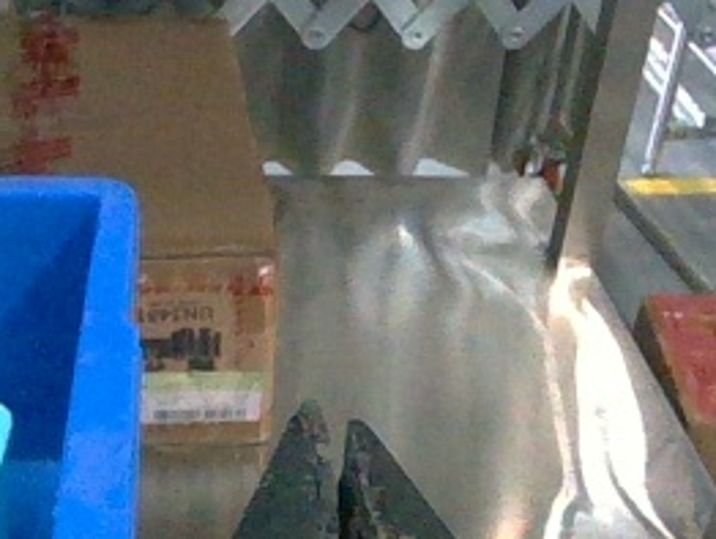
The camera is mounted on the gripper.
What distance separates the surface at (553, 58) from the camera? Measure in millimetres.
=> 1874 mm
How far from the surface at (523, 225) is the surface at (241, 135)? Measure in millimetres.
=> 367 mm
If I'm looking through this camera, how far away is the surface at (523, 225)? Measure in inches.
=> 45.7 in
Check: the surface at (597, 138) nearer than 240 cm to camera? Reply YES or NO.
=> YES
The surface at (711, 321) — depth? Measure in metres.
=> 1.171 m
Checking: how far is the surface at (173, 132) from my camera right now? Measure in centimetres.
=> 91.2 cm
